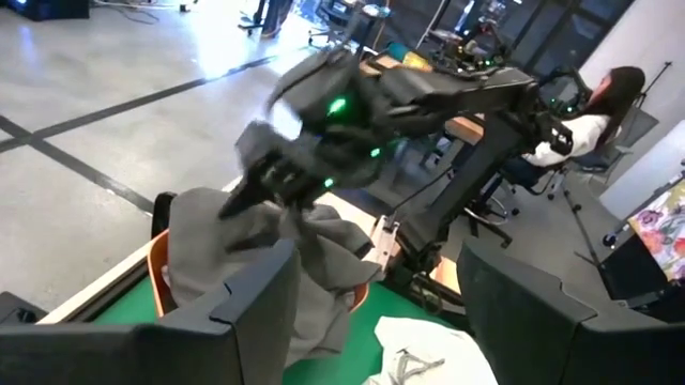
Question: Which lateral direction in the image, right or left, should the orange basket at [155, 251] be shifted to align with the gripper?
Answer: Right

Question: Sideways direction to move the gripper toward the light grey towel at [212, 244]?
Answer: Left

